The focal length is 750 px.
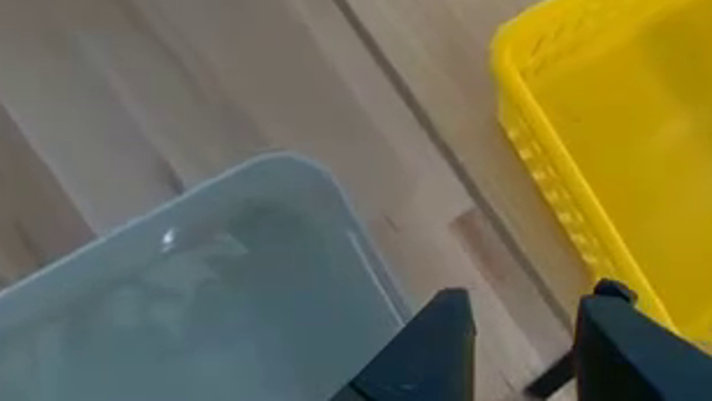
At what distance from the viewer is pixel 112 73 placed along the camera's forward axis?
36.5cm

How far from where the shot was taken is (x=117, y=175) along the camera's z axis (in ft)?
1.18

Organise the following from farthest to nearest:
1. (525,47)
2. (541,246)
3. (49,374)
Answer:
(49,374) → (541,246) → (525,47)

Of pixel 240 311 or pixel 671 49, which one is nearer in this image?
pixel 671 49

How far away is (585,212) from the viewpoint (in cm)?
16.7

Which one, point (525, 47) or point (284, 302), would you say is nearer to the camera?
point (525, 47)

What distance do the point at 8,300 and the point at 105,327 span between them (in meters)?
0.04

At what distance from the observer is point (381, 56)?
0.750 ft

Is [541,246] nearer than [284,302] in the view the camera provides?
Yes

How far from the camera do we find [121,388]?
34.7cm

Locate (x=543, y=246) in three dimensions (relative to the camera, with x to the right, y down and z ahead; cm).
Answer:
(5.8, 1.4, 22.4)

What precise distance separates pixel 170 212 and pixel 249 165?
4.0 cm

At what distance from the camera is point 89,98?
36.2cm

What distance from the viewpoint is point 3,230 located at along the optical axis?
351 mm

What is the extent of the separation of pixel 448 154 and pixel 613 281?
7.4 centimetres

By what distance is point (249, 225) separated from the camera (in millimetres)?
361

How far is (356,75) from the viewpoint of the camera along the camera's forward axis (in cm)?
37.7

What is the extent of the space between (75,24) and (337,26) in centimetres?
12.1

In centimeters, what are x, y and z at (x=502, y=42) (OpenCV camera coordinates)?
(3.5, -3.7, 17.3)

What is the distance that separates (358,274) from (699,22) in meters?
0.20

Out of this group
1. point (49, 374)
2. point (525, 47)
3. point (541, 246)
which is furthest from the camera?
point (49, 374)

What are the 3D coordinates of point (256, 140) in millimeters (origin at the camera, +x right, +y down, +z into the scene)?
(-46, -29, 368)

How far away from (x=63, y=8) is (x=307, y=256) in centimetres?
16.1
